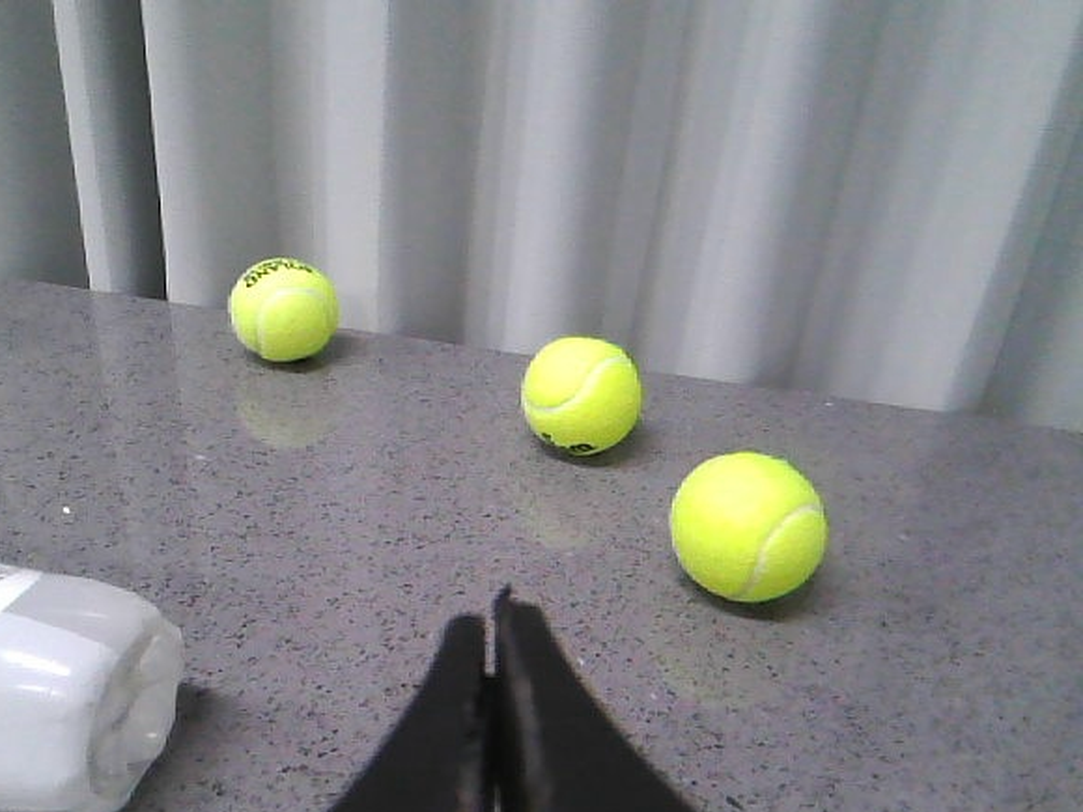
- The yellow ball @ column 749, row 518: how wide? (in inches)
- 2.6 in
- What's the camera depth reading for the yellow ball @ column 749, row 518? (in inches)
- 15.4 in
